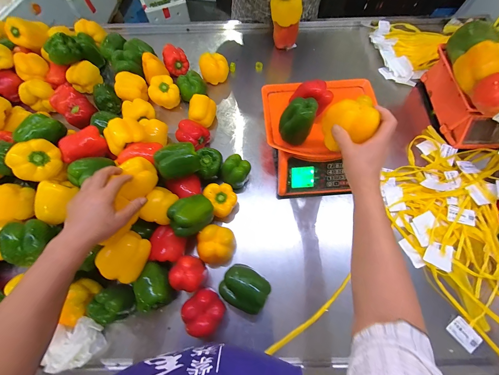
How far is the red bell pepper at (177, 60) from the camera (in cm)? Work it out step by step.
Opposite edges: (168, 43), (181, 75)
Actual size ~ 11.4 cm
Apparent size = sqrt((181 - 168)**2 + (75 - 43)**2) = 35 px
Focal length ~ 220 px
Distance from the camera = focal length * actual size / apparent size = 220 * 11.4 / 35 = 71.7 cm
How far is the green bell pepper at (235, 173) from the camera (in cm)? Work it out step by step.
Opposite edges: (240, 155), (222, 181)
Actual size ~ 8.1 cm
Apparent size = sqrt((240 - 222)**2 + (181 - 155)**2) = 32 px
Distance from the camera = focal length * actual size / apparent size = 220 * 8.1 / 32 = 55.7 cm
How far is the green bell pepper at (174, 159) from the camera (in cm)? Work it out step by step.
Opposite edges: (154, 161), (200, 161)
Actual size ~ 10.7 cm
Apparent size = 200 - 154 = 46 px
Distance from the camera = focal length * actual size / apparent size = 220 * 10.7 / 46 = 51.2 cm
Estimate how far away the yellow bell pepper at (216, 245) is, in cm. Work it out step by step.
Opposite edges: (215, 224), (215, 266)
Actual size ~ 9.7 cm
Apparent size = 266 - 224 = 42 px
Distance from the camera = focal length * actual size / apparent size = 220 * 9.7 / 42 = 50.8 cm
